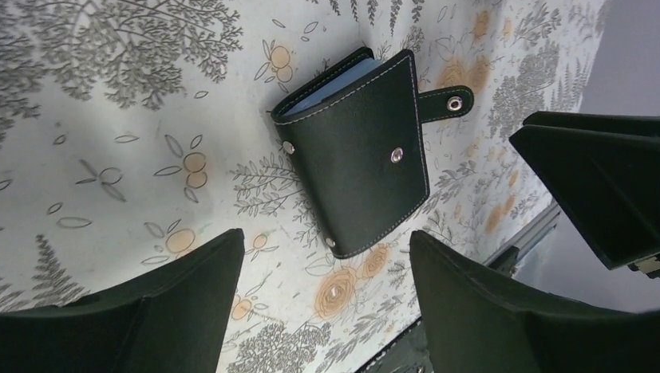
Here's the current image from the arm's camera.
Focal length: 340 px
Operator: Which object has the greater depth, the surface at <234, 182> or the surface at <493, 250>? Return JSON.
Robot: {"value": "surface at <493, 250>"}
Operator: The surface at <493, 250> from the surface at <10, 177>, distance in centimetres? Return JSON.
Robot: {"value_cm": 48.2}
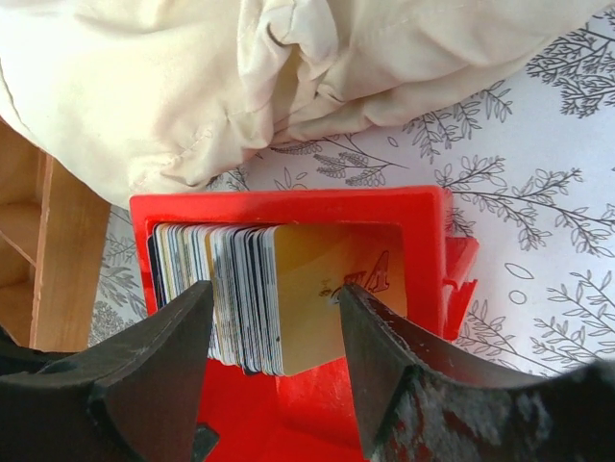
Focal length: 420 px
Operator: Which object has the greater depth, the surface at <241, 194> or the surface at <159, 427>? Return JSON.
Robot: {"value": "surface at <241, 194>"}
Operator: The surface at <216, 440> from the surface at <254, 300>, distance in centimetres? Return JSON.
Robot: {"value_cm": 8.4}
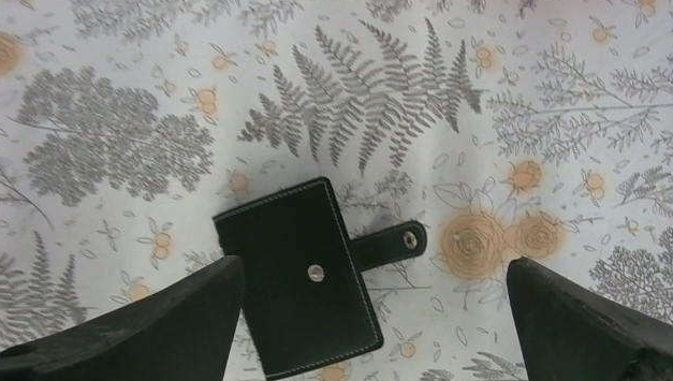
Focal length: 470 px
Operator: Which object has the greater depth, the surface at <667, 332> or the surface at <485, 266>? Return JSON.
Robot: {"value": "surface at <485, 266>"}
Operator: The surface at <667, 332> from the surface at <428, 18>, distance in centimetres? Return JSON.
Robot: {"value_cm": 26.3}
